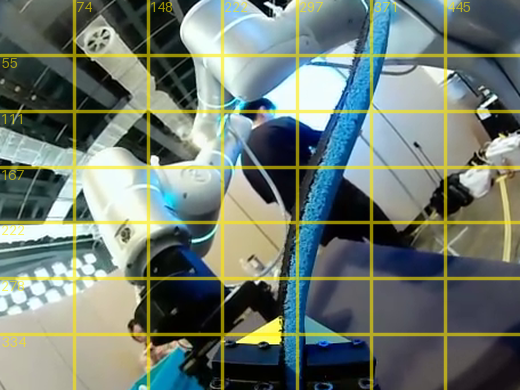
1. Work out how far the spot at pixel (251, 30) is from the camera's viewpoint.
About 27.6 cm.
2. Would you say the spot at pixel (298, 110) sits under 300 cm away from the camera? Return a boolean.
True
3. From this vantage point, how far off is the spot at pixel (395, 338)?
About 23.8 cm.
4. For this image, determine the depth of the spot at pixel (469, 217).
About 137.3 cm.
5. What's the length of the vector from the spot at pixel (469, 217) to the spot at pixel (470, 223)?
About 9.8 cm.
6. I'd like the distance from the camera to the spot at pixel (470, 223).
About 130.6 cm.
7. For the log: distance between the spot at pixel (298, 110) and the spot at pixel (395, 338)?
About 162.9 cm.
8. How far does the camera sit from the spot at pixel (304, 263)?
About 6.6 cm.
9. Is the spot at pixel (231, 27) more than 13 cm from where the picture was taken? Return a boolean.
True
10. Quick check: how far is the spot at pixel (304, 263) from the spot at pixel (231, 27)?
About 33.3 cm.
